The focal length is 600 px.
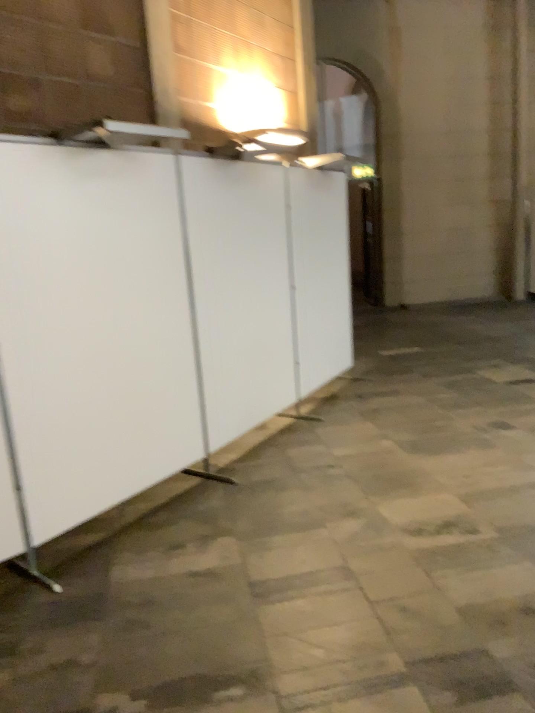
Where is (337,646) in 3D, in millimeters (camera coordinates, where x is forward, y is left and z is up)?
(2166, -249, -1059)

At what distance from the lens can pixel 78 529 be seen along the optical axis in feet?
9.96

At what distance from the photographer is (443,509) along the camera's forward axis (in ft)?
10.2

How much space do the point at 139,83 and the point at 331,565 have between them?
2865 millimetres

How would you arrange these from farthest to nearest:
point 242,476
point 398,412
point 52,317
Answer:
point 398,412
point 242,476
point 52,317

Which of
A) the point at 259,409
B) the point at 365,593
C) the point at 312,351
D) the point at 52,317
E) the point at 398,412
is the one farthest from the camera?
the point at 312,351

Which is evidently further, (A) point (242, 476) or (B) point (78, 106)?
(A) point (242, 476)

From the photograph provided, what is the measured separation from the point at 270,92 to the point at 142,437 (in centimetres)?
313

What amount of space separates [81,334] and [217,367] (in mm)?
1080

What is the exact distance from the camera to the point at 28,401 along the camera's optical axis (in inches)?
106

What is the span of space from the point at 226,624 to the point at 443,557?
1019 millimetres

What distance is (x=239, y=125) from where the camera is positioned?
173 inches

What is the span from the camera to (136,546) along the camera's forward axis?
298cm

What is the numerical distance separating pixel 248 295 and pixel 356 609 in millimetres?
2267

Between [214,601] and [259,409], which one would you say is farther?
[259,409]

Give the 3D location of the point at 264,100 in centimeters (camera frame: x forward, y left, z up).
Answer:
(476, 3, 203)

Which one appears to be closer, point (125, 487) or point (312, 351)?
point (125, 487)

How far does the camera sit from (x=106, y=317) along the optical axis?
3025mm

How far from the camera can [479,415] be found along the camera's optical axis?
4.41 metres

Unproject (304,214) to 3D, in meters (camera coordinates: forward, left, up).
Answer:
(4.75, -0.28, 1.11)

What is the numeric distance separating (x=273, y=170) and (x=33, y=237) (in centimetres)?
214

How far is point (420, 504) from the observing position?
3.17 m

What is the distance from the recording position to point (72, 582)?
270cm
